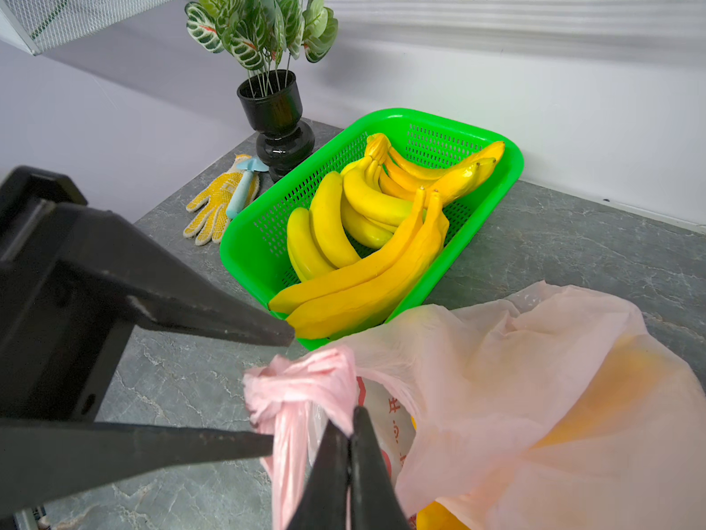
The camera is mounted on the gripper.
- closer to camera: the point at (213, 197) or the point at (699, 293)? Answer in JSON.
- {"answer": "point at (699, 293)"}
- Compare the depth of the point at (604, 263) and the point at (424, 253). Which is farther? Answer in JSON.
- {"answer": "point at (604, 263)"}
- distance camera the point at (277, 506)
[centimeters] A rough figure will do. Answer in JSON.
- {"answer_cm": 6}
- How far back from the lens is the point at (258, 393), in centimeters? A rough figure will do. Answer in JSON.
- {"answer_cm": 10}
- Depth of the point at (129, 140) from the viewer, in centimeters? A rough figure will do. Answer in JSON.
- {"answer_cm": 56}
